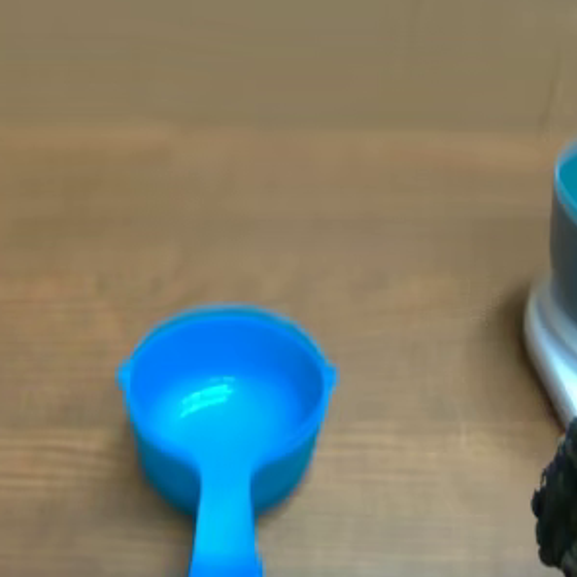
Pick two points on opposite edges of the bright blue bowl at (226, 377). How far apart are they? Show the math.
Real size ≈ 7.3 cm
Edge pixels: (146, 472), (320, 424)
Size in pixels = sqrt((320 - 146)^2 + (472 - 424)^2) = 180 px
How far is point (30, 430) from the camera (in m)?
0.30
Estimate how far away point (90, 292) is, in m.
0.39
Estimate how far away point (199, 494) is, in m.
0.24
